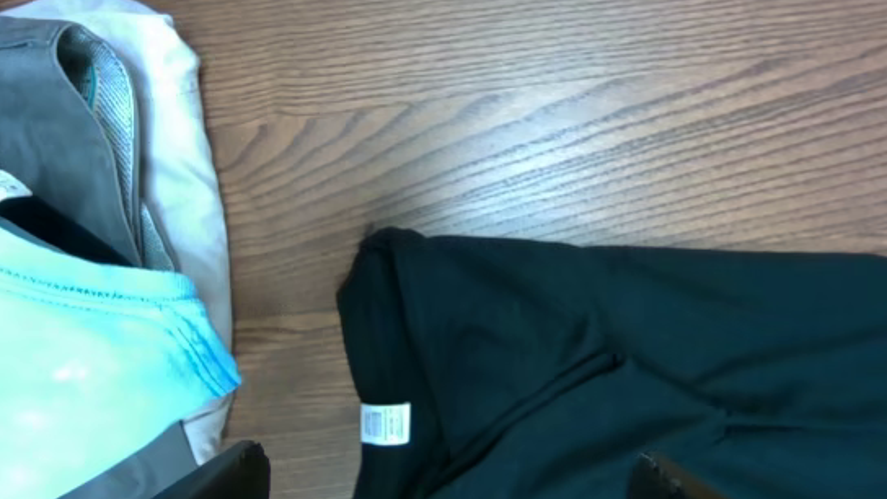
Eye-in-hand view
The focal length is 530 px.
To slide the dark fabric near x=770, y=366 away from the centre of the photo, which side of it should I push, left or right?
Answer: Left
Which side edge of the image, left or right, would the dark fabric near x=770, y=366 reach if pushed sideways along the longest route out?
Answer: Left
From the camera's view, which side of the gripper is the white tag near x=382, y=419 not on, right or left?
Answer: Right
